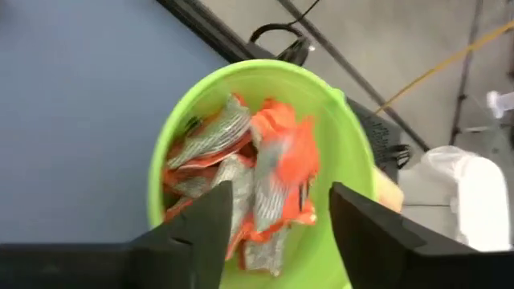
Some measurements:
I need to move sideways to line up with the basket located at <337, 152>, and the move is 0.048 metres to the right.
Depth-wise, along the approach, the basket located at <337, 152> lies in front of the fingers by 0.083 metres.
